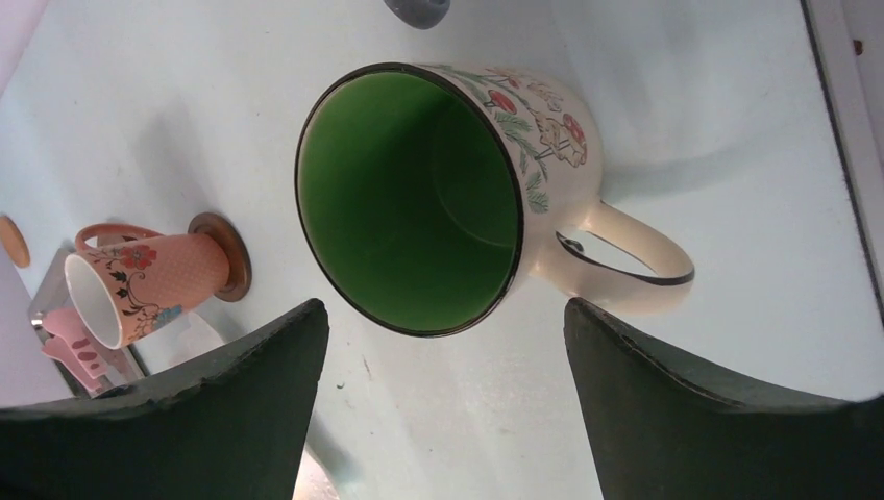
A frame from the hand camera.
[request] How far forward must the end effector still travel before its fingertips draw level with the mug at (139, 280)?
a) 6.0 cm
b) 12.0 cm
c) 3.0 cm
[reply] b
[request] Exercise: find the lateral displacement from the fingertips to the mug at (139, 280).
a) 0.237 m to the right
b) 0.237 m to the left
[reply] b
